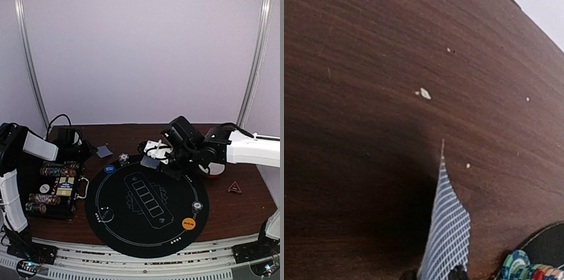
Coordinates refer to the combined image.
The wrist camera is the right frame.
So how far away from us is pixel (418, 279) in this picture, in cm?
The depth is 9.0 cm.
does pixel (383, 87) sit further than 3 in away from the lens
Yes
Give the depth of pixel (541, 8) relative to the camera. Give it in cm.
I'd say 32.2 cm.
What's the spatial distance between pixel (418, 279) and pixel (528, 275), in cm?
Just about 12.0 cm.
